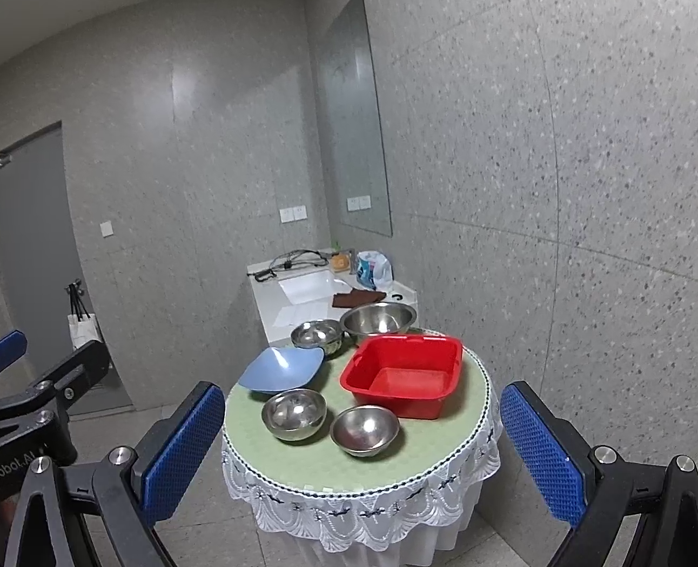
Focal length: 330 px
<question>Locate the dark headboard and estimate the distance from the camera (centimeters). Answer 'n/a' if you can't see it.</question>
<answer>n/a</answer>
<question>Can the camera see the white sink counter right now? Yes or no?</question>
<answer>yes</answer>
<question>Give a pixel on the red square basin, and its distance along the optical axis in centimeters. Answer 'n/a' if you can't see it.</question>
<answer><403, 375>, 72.3 cm</answer>
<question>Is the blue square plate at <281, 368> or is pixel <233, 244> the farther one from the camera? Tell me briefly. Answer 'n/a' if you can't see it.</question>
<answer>I think pixel <233, 244>.</answer>
